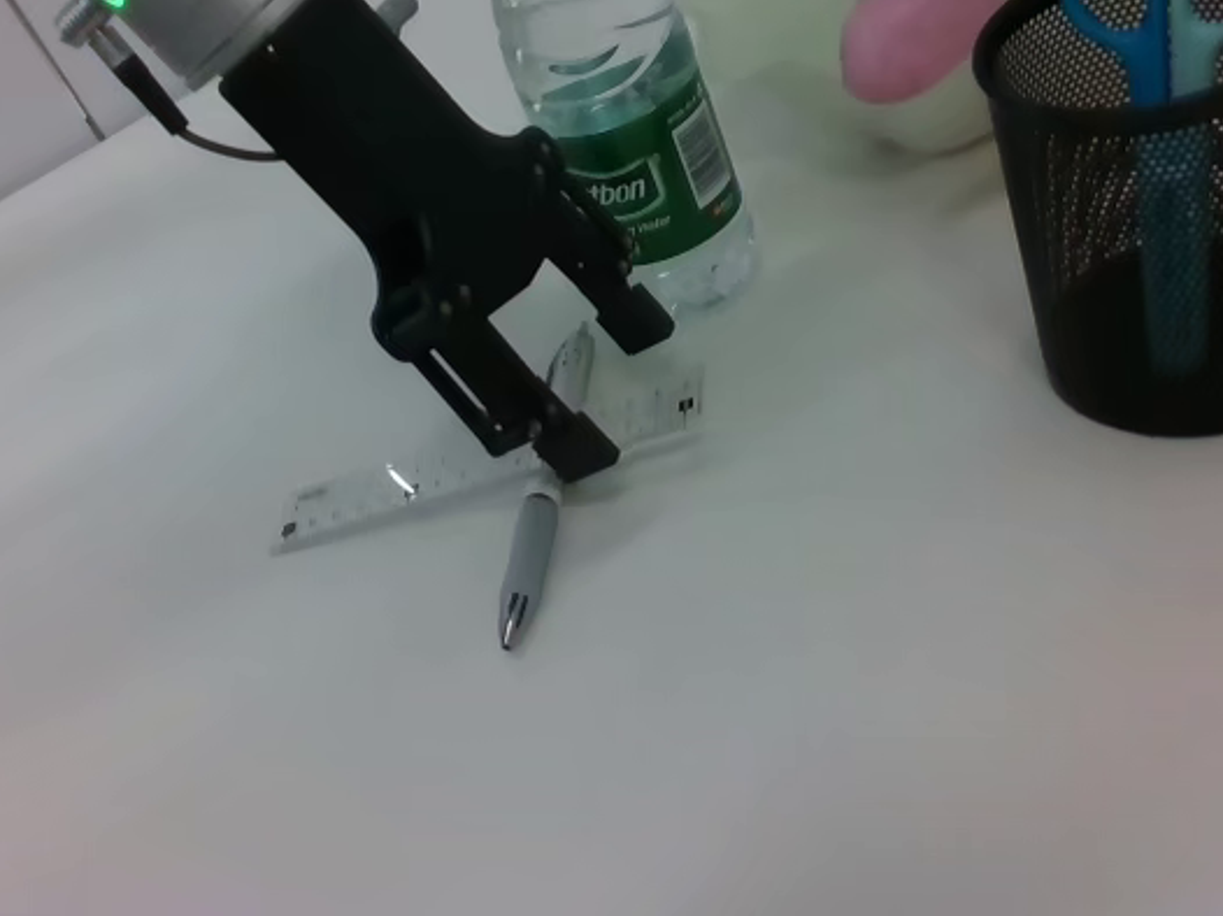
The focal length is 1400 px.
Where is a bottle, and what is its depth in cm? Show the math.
Position in the image: (610, 115)
Endpoints: (514, 88), (684, 20)
Size in pixels = √((684 − 514)² + (88 − 20)²) = 183 px
True size ≈ 5.8 cm
Distance from the camera = focal length × true size ÷ size in pixels = 1400 × 5.8 ÷ 183 = 44.4 cm
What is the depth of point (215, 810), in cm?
39.2
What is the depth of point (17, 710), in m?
0.460
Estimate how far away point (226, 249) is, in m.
0.680
